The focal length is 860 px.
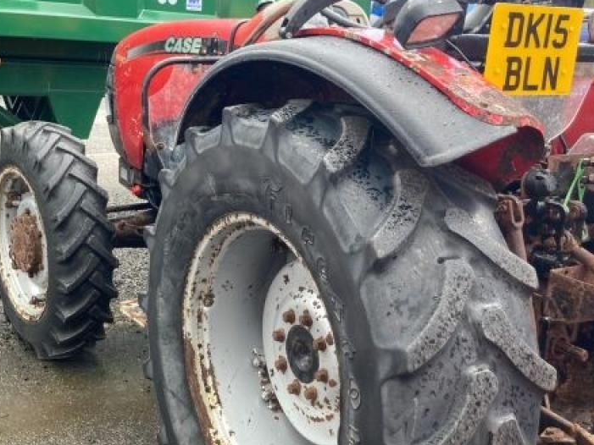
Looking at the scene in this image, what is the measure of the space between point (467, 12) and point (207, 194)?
915 mm

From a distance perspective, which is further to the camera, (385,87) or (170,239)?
(170,239)

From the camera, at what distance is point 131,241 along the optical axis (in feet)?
11.9

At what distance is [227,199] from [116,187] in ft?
19.2

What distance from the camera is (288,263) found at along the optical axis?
87.0 inches

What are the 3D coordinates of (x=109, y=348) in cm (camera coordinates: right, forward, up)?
(-83, 384, -56)

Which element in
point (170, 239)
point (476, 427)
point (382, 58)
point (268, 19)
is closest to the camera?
point (476, 427)

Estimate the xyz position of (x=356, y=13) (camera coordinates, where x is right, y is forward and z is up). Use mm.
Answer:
(259, 3744, 914)

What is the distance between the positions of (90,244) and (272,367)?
1.30m

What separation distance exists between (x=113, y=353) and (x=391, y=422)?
2.49 m

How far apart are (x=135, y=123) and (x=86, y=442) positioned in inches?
59.6

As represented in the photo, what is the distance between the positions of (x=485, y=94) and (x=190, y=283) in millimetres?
903

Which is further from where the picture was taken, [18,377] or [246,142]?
[18,377]

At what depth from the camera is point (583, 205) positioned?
2181 millimetres

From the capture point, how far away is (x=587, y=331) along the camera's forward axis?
7.12 ft

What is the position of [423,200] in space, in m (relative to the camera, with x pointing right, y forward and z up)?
(0.24, 1.63, 0.04)

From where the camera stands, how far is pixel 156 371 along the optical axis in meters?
2.27

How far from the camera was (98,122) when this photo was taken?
11917 mm

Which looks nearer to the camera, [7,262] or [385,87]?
[385,87]

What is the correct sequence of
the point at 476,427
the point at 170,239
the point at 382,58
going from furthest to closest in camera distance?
the point at 170,239 > the point at 382,58 > the point at 476,427

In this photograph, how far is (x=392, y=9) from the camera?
2.17m

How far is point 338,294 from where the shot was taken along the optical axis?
1615 mm

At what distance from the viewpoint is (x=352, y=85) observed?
1.71 metres
